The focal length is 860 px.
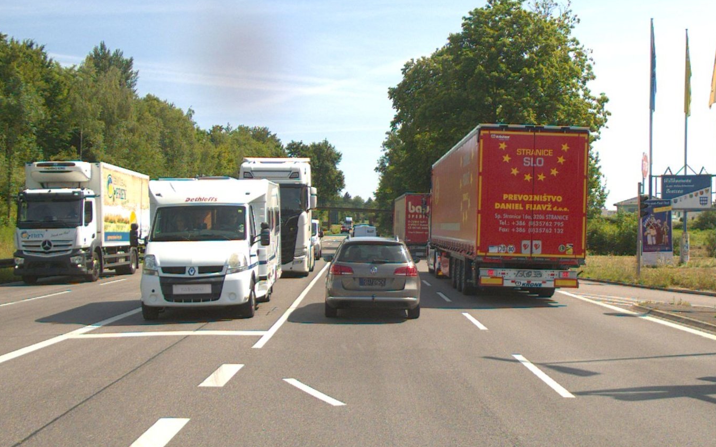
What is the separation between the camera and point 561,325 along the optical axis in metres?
15.5

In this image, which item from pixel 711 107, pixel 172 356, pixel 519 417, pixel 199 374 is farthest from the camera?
pixel 711 107

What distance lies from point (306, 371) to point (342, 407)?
2.15 metres

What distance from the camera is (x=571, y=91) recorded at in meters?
60.1

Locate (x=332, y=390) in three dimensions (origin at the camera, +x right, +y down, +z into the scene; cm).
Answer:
(-26, 161, 864)

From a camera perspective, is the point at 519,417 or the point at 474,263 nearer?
the point at 519,417

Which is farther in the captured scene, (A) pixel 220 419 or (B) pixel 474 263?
(B) pixel 474 263

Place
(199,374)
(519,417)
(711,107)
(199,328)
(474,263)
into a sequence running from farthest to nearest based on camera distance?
(711,107), (474,263), (199,328), (199,374), (519,417)

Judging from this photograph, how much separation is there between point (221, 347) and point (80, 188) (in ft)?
67.3

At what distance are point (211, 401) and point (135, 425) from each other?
1.11 metres

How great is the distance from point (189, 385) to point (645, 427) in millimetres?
4541

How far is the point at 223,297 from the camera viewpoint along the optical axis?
14963 mm

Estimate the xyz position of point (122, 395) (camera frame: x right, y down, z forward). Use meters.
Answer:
(-2.26, 1.58, 8.31)

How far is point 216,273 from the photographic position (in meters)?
15.2

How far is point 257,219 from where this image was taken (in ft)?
56.1

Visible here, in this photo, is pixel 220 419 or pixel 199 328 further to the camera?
pixel 199 328

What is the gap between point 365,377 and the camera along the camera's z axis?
31.4 feet

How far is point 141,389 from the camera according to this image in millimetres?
8697

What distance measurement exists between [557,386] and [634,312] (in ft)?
34.0

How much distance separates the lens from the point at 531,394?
851cm

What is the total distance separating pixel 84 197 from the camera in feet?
96.3

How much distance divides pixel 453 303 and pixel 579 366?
9.85 m

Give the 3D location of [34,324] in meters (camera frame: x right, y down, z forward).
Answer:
(-6.04, 1.80, 16.27)
